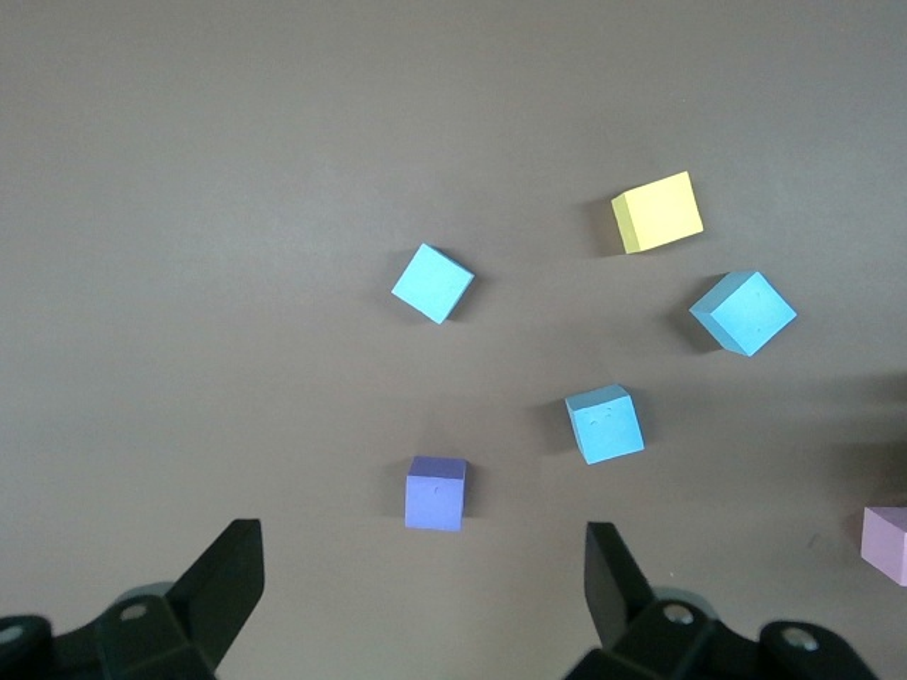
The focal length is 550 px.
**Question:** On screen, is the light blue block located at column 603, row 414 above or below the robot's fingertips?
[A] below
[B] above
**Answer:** B

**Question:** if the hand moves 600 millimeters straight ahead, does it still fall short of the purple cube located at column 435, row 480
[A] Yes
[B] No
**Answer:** B

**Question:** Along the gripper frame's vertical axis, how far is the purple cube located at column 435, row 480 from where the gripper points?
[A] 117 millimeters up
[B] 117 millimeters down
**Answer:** B

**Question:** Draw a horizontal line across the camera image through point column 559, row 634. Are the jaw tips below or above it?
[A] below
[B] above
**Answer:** B

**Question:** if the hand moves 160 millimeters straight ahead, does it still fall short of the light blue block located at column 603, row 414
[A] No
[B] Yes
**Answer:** B

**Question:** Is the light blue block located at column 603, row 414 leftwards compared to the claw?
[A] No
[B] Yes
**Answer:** A

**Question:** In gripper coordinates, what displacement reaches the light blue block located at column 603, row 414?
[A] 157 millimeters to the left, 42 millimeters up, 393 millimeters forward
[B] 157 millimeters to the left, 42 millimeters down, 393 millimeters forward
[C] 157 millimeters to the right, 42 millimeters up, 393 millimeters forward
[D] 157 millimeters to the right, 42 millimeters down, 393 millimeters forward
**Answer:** D

